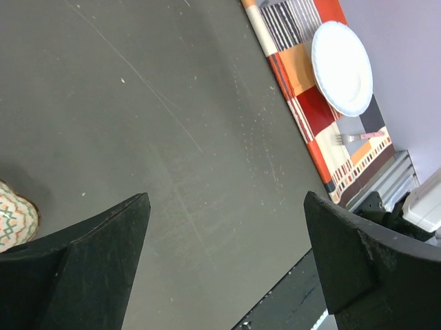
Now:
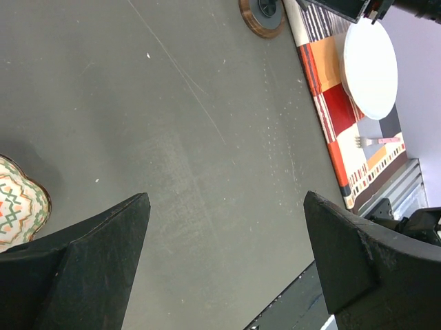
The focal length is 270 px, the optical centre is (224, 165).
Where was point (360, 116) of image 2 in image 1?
[339, 115]
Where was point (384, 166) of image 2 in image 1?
[370, 160]
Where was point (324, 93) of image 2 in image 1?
[297, 96]
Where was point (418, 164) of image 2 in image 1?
[408, 156]
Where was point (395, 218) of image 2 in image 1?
[387, 210]
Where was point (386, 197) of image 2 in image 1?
[376, 190]
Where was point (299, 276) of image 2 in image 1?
[288, 272]
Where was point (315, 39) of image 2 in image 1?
[284, 48]
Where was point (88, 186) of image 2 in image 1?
[76, 200]
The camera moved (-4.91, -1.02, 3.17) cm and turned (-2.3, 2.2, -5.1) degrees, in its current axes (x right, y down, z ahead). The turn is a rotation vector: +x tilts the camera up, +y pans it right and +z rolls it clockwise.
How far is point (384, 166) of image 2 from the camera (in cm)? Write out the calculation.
Match in image 1: (370, 160)
Lens distortion: small
Without the rotation = (370, 160) rotated by (2.3, -2.2, 5.1) degrees = (357, 162)
Disparity in x = 357 - 384 = -27 px
Pixels from centre = 357 - 224 = 133 px
Depth = (focal length * move right - pixels from centre * move ahead) / disparity = (270 * (-4.91) - 133 * 3.17) / (-27) = (-1325.7 - 421.61) / (-27) = -1747.31 / (-27) = 64.7 cm
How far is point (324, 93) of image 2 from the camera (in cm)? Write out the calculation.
Match in image 1: (297, 96)
Lens distortion: small
Without the rotation = (297, 96) rotated by (2.3, -2.2, 5.1) degrees = (293, 91)
Disparity in x = 293 - 324 = -31 px
Pixels from centre = 293 - 224 = 69 px
Depth = (focal length * move right - pixels from centre * move ahead) / disparity = (270 * (-4.91) - 69 * 3.17) / (-31) = (-1325.7 - 218.73) / (-31) = -1544.43 / (-31) = 49.8 cm
